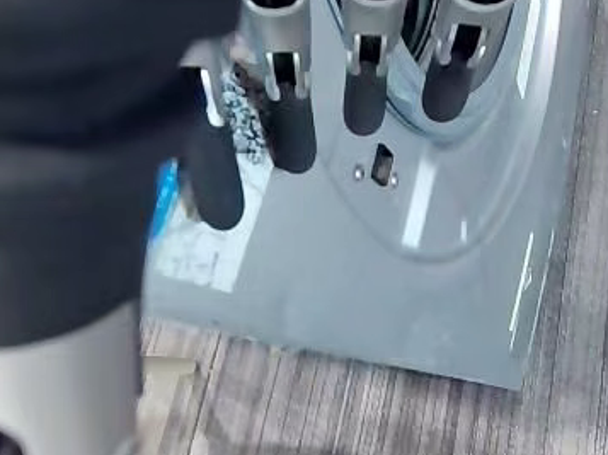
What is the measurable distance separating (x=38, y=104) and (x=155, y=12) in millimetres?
14

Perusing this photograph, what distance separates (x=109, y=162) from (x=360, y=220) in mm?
249

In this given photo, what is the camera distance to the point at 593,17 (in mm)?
665

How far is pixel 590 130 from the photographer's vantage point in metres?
0.62

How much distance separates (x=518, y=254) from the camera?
1.667 feet

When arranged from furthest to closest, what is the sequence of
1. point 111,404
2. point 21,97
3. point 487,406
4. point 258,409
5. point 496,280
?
1. point 258,409
2. point 487,406
3. point 496,280
4. point 111,404
5. point 21,97

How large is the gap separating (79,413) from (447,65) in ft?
0.38

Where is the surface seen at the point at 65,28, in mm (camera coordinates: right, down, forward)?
(-20, -17, 48)

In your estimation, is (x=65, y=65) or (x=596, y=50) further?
(x=596, y=50)

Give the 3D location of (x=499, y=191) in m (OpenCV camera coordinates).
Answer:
(0.170, -0.031, 0.448)

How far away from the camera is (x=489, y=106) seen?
1.420 ft

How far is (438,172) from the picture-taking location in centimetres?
36.8

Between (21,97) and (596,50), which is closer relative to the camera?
(21,97)

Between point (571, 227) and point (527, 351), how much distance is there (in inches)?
6.12

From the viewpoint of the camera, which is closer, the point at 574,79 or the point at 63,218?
the point at 63,218

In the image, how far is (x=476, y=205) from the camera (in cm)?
42.3

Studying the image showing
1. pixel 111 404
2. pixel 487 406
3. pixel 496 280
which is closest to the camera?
pixel 111 404

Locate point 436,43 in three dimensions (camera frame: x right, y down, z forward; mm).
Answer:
(34, -47, 136)

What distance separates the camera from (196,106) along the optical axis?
63mm

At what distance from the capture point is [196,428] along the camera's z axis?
2.601 ft

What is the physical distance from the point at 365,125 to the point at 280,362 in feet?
2.05

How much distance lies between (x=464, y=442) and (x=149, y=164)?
0.62m

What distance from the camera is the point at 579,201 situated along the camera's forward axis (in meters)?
0.60
